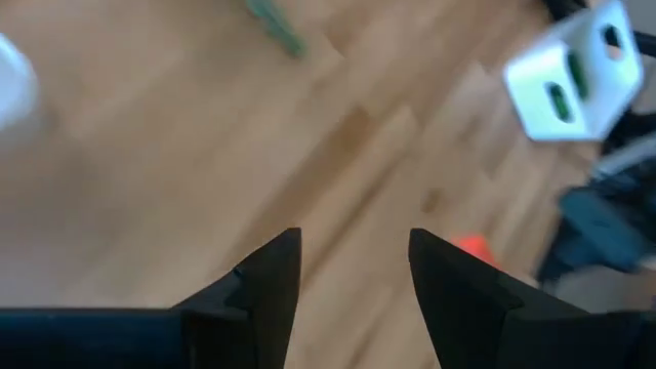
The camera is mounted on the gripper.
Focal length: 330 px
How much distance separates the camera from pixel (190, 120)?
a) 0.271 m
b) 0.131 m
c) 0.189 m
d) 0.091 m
a
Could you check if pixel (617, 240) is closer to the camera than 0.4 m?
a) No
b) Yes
b
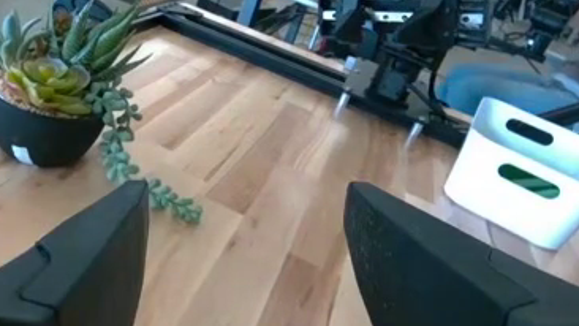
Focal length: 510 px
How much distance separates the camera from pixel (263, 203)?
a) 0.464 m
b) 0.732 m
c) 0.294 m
a
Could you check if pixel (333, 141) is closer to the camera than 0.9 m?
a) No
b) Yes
b
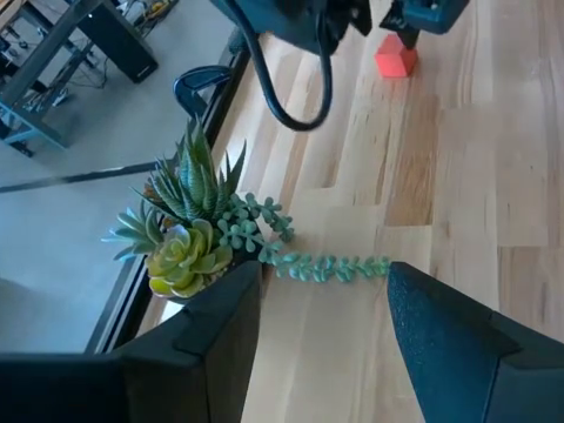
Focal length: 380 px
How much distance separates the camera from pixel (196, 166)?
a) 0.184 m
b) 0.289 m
b
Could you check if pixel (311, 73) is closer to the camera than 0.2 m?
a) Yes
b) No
b
